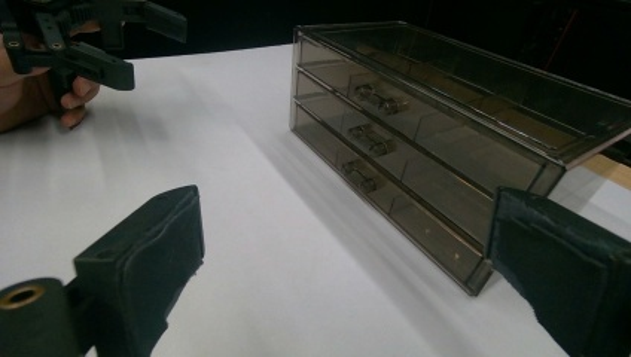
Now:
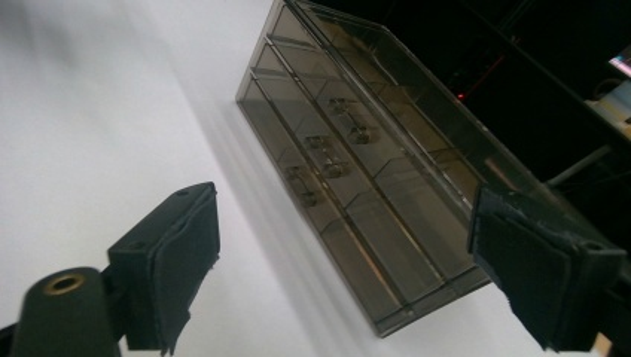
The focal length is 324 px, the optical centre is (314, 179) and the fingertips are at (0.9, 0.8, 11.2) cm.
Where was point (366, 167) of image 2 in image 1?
[405, 134]
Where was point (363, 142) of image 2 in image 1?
[393, 112]
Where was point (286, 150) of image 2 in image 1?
[339, 152]
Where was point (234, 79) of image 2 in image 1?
[285, 113]
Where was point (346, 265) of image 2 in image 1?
[420, 235]
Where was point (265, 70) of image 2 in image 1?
[306, 95]
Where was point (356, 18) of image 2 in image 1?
[372, 24]
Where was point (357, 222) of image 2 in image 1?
[417, 190]
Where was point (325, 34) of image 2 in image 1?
[347, 46]
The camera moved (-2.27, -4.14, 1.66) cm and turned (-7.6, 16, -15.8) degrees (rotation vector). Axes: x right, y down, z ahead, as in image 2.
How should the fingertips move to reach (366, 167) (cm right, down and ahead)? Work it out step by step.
Same point in image 1: (405, 134)
Lens distortion: small
Corrected for the turn = (405, 134) rotated by (7.6, -16, 15.8) degrees = (329, 106)
Parallax in y = 106 - 167 = -61 px
Pixels from centre = 106 - 179 = -73 px
Depth = (focal length * move down - pixels from centre * move ahead) / parallax = (324 * (-4.14) - (-73) * 1.66) / (-61) = (-1341.36 - (-121.18)) / (-61) = -1220.18 / (-61) = 20.0 cm
Right of the camera = (x - centre x) * depth / focal length = (366 - 314) * 20.0 / 324 = 3.2 cm
Down from the camera = (y - centre y) * depth / focal length = (167 - 179) * 20.0 / 324 = -0.7 cm
From the fingertips = (right, down, depth) - fingertips = (3.2, -0.7, 20.0) - (0.9, 0.8, 11.2) = (2.3, -1.5, 8.8) cm
If I closed now, would that point be between the fingertips? no
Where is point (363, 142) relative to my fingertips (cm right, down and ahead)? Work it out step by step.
Same point in image 1: (393, 112)
Lens distortion: small
Corrected for the turn = (393, 112) rotated by (7.6, -16, 15.8) degrees = (324, 81)
Parallax in y = 81 - 142 = -61 px
Pixels from centre = 81 - 179 = -98 px
Depth = (focal length * move down - pixels from centre * move ahead) / parallax = (324 * (-4.14) - (-98) * 1.66) / (-61) = (-1341.36 - (-162.68)) / (-61) = -1178.68 / (-61) = 19.3 cm
Right of the camera = (x - centre x) * depth / focal length = (363 - 314) * 19.3 / 324 = 2.9 cm
Down from the camera = (y - centre y) * depth / focal length = (142 - 179) * 19.3 / 324 = -2.2 cm
From the fingertips = (right, down, depth) - fingertips = (2.9, -2.2, 19.3) - (0.9, 0.8, 11.2) = (2.0, -3.0, 8.1) cm
If I closed now, would that point be between the fingertips? no
